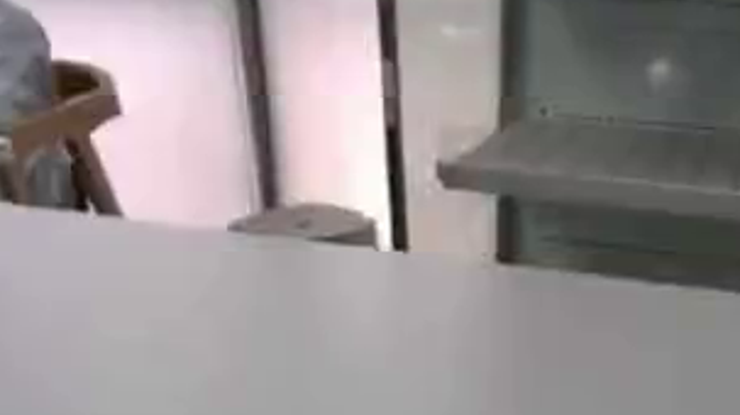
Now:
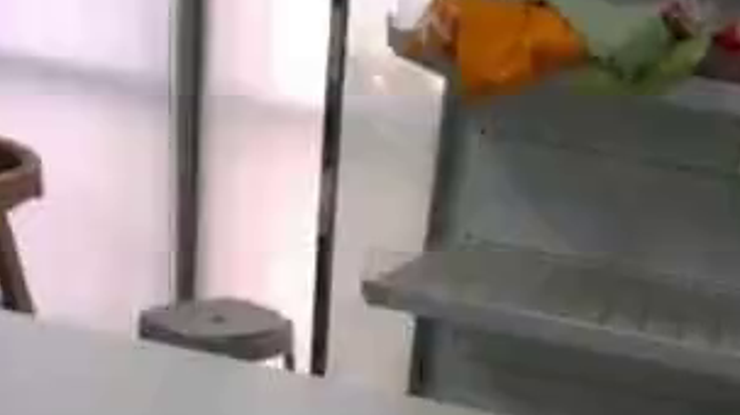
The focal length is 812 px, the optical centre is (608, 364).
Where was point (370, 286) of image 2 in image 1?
[444, 169]
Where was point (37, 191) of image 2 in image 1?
[116, 110]
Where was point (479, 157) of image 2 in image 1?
[546, 21]
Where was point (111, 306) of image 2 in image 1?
[203, 224]
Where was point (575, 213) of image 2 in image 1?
[654, 72]
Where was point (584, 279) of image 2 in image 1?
[671, 142]
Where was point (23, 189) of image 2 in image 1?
[100, 107]
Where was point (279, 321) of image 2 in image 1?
[363, 221]
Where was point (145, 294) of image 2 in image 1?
[231, 206]
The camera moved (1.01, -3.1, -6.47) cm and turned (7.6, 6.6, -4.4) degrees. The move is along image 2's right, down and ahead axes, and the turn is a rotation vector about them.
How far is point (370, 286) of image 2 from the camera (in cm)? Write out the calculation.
Match in image 1: (444, 169)
Lens distortion: small
Corrected for the turn = (444, 169) rotated by (-7.6, -6.6, 4.4) degrees = (361, 260)
Parallax in y = 260 − 286 = -26 px
Pixels from centre = 260 − 364 = -104 px
Depth = (focal length × move down − pixels from centre × move ahead) / parallax = (812 × (-3.1) − (-104) × (-6.47)) / (-26) = (-2517.2 − 672.88) / (-26) = -3190.08 / (-26) = 122.7 cm
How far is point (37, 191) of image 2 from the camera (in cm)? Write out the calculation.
Match in image 1: (116, 110)
Lens distortion: too large to triangulate
Depth ≈ 157.3 cm
